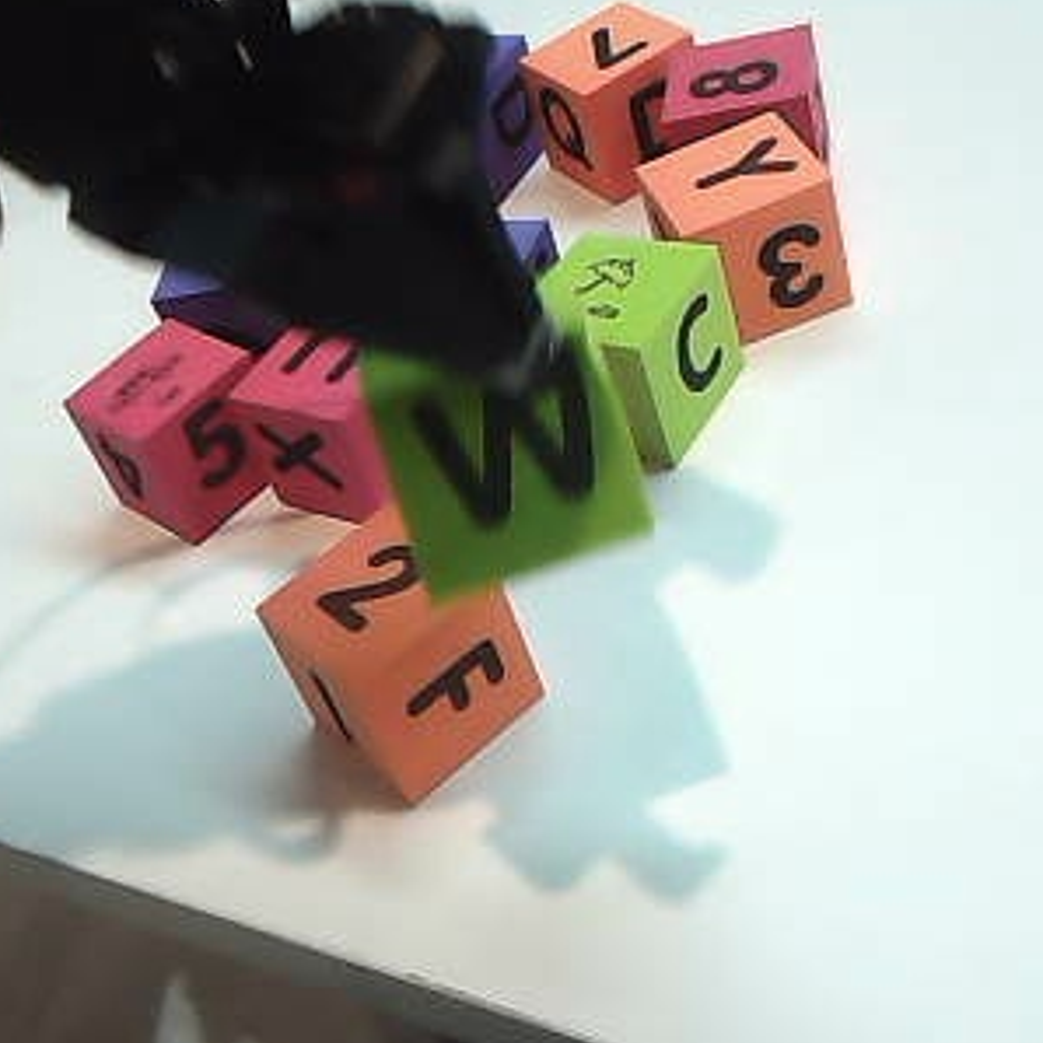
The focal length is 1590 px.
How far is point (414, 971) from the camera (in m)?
0.398
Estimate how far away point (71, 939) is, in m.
1.420
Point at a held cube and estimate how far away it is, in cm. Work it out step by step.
Position in the image: (509, 470)
Endpoints: (391, 483), (624, 409)
Size in the image = sqrt((624 - 391)^2 + (483 - 409)^2) = 244 px
Physical size: about 5.2 cm
Distance = focal length * physical size / size in the image = 1590 * 5.2 / 244 = 33.9 cm
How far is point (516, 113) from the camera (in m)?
0.647
